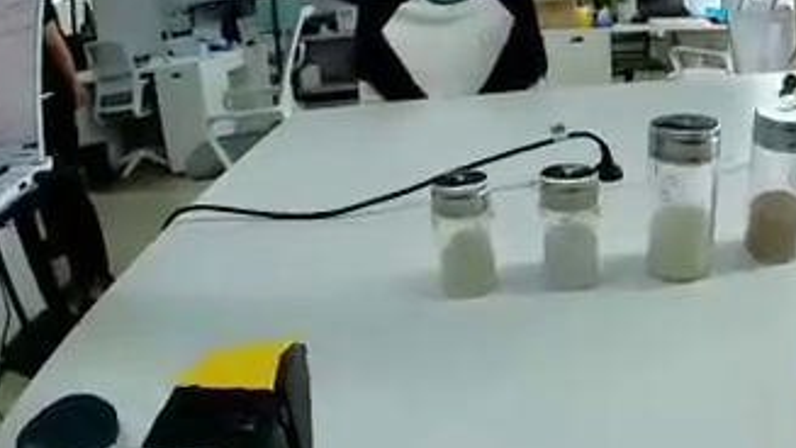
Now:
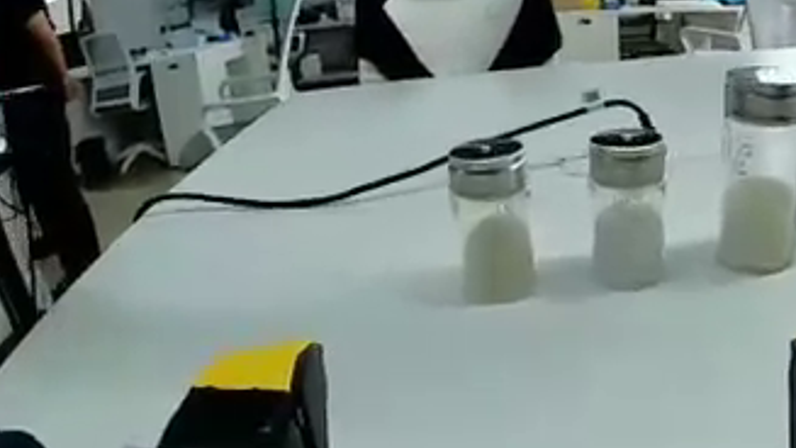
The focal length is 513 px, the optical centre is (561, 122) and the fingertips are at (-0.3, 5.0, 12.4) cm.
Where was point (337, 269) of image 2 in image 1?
[341, 270]
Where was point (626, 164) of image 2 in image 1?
[564, 194]
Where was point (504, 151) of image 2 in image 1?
[474, 181]
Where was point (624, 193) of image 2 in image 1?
[566, 215]
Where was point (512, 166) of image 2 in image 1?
[479, 193]
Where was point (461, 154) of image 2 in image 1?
[440, 182]
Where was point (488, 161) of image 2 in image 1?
[461, 188]
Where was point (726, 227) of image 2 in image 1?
[652, 244]
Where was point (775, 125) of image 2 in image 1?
[689, 165]
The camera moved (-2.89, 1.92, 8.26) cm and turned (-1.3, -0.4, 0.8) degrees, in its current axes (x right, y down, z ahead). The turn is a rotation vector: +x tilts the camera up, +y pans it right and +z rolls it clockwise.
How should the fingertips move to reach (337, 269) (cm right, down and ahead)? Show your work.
In image 1: (341, 270)
Lens distortion: too large to triangulate
Depth ≈ 32.3 cm
Right of the camera ≈ -15.7 cm
Down from the camera ≈ 10.2 cm
Offset = (right, down, depth) - fingertips = (-15.7, 10.2, 32.3) - (-0.3, 5.0, 12.4) = (-15.4, 5.2, 19.9) cm
Between the fingers? no
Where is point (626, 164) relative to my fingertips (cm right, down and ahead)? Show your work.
In image 1: (564, 194)
Lens distortion: small
Corrected for the turn = (564, 194) rotated by (1.3, 0.4, -0.8) degrees = (568, 182)
Parallax in x = 568 - 626 = -58 px
Pixels from centre = 568 - 561 = 7 px
Depth = (focal length * move right - pixels from centre * move ahead) / parallax = (513 * (-2.89) - 7 * 8.26) / (-58) = (-1482.57 - 57.82) / (-58) = -1540.39 / (-58) = 26.6 cm
Right of the camera = (x - centre x) * depth / focal length = (626 - 561) * 26.6 / 513 = 3.4 cm
Down from the camera = (y - centre y) * depth / focal length = (164 - 122) * 26.6 / 513 = 2.2 cm
Offset = (right, down, depth) - fingertips = (3.4, 2.2, 26.6) - (-0.3, 5.0, 12.4) = (3.7, -2.8, 14.2) cm
Between the fingers? no
